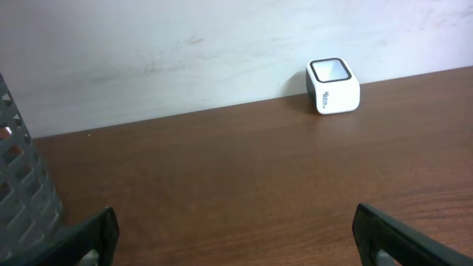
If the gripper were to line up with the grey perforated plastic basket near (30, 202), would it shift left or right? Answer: I'd say left.
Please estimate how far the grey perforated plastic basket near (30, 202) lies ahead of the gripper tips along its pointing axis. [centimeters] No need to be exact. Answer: Something like 14 cm.
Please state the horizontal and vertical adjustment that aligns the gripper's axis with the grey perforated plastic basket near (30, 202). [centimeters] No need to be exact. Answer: Move 23 cm left and 12 cm down.
